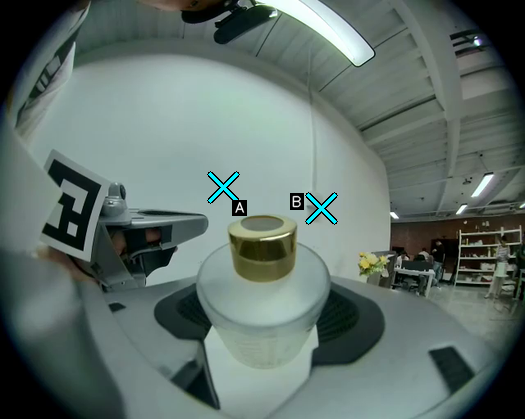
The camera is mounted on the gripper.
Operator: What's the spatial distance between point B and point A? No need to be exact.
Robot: 57 cm
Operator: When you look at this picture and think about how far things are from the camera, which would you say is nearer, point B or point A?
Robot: Point A
